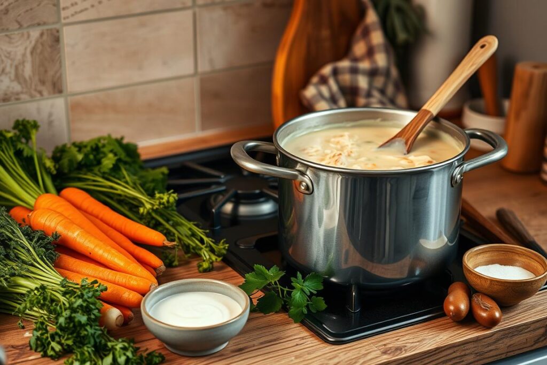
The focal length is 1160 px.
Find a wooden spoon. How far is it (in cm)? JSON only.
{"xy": [446, 91], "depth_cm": 157.2}
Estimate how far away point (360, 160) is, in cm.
152.6
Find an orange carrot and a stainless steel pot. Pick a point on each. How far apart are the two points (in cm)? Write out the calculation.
Orange carrot: at (83, 242), depth ≈ 149.5 cm
Stainless steel pot: at (367, 206), depth ≈ 139.4 cm
Difference across the image ≈ 36.0 cm
Depth difference = 149.5 − 139.4 = 10.1 cm
Total distance = √(difference across the image² + depth difference²) = √(36.0² + 10.1²) = 37.4 cm
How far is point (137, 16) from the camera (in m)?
1.831
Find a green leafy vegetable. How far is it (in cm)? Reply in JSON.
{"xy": [133, 193], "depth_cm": 162.6}
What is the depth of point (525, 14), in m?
1.925
